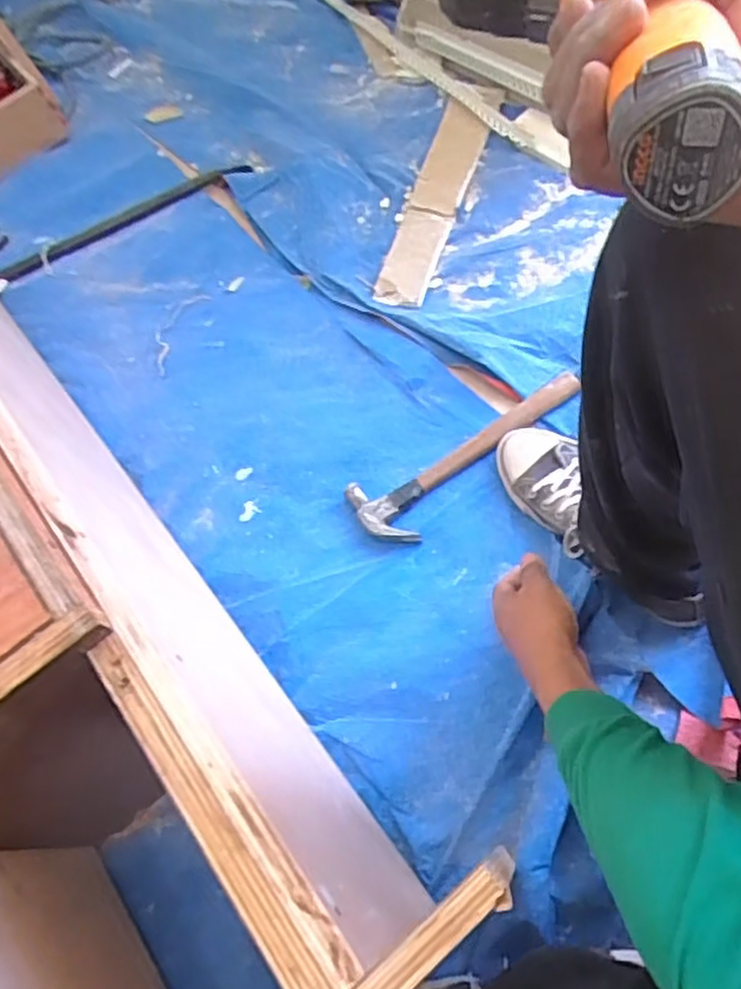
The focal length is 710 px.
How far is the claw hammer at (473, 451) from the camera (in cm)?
85.5
